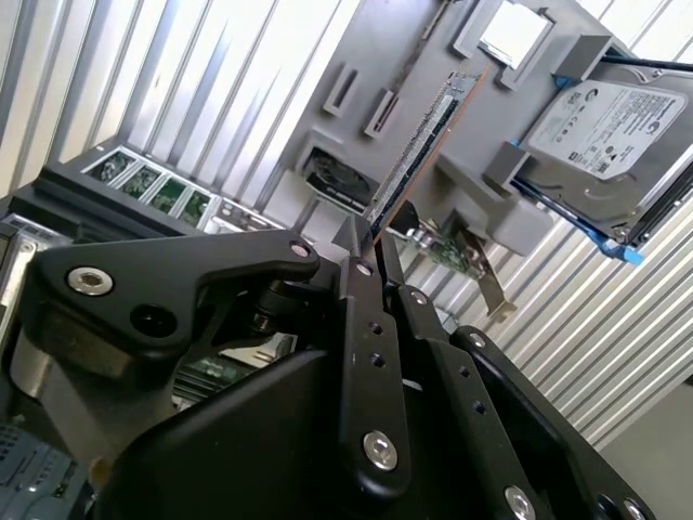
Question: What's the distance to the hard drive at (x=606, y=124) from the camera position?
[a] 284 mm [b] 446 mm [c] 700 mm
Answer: [a]

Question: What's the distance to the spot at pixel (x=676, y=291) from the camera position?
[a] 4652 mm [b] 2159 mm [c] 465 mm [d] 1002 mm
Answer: [c]

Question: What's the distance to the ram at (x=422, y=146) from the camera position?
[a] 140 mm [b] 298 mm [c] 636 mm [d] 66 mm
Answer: [a]

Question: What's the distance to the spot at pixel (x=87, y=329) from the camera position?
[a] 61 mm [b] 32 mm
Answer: [a]

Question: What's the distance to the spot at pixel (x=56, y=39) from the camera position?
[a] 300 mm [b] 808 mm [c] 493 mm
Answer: [a]

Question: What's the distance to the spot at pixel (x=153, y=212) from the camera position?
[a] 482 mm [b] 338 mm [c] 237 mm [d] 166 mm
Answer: [c]

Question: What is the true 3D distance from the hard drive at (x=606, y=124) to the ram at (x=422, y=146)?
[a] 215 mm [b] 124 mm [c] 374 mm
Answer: [a]

